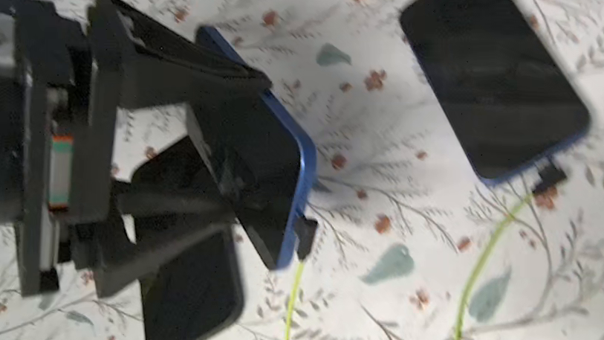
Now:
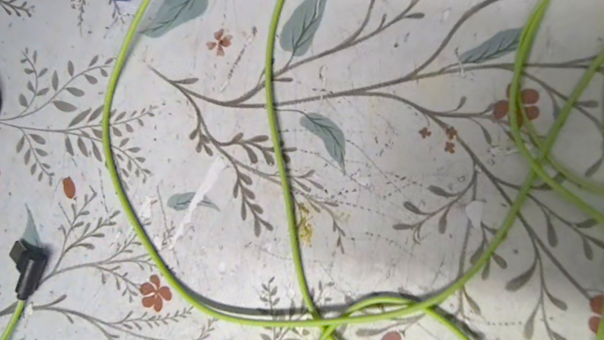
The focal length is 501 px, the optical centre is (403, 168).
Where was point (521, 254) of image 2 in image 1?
out of view
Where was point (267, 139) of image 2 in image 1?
out of view
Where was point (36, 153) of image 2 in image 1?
out of view
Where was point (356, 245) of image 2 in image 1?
out of view
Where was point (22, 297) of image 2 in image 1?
out of view
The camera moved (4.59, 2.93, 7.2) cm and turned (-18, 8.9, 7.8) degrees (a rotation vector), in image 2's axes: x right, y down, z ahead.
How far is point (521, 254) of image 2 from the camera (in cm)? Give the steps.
In image 1: out of view, so can't triangulate
Depth by eye: about 17.6 cm
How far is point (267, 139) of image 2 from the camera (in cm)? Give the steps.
In image 1: out of view, so can't triangulate
Depth by eye: about 20.2 cm
